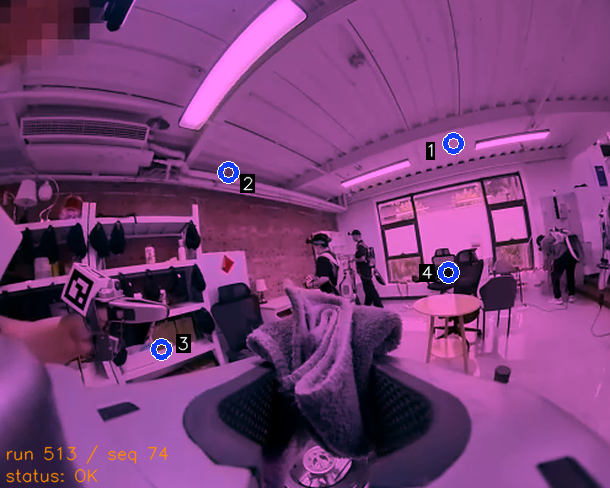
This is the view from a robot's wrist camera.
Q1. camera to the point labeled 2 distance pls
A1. About 3.04 metres.

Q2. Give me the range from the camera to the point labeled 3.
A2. About 1.51 metres.

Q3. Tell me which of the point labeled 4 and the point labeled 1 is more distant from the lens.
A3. The point labeled 4.

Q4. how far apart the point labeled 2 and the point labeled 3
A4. About 2.74 metres.

